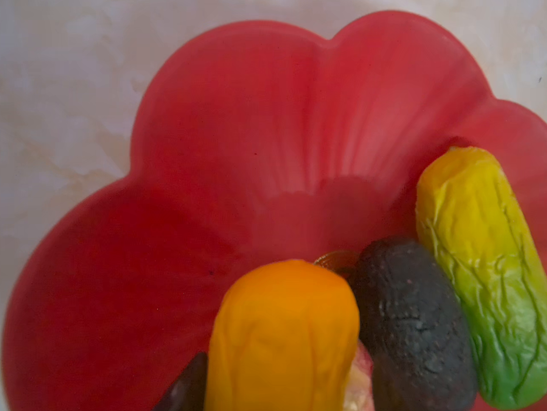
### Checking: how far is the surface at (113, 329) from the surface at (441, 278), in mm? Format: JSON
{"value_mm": 132}

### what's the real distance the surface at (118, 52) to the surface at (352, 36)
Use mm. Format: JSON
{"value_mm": 111}

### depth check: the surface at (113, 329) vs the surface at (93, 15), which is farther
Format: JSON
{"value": "surface at (93, 15)"}

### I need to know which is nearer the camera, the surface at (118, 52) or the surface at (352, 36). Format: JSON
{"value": "surface at (352, 36)"}

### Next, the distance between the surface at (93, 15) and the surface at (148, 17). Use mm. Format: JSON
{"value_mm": 24}

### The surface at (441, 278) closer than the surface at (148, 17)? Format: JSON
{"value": true}

